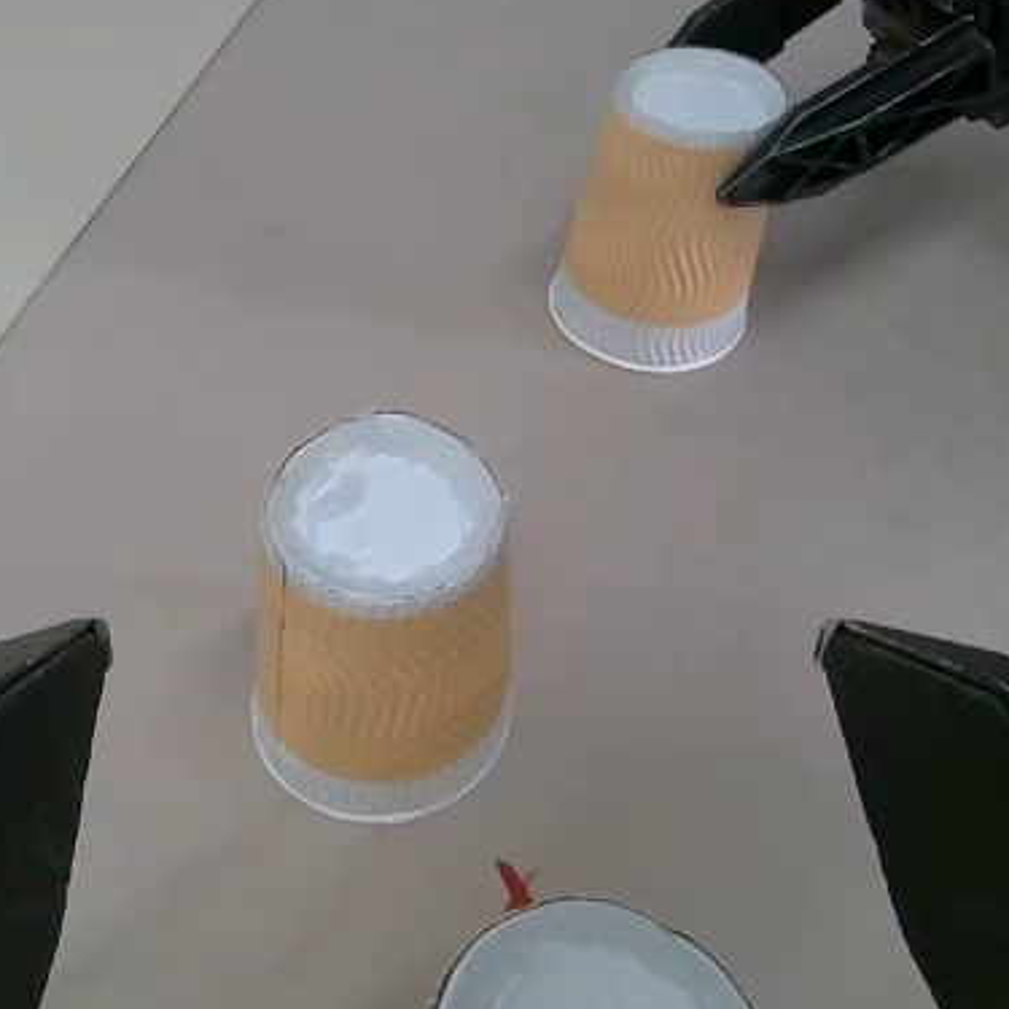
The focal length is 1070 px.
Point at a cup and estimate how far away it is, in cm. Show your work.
Location: (649, 289)
Edge pixels: (633, 369), (712, 51)
Apparent span = sqrt((712 - 633)^2 + (369 - 51)^2) = 328 px
True span ≈ 10.5 cm
Distance from the camera = focal length * true span / apparent span = 1070 * 10.5 / 328 = 34.3 cm
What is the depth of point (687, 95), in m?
0.332
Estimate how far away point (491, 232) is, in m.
0.413
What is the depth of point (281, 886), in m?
0.257
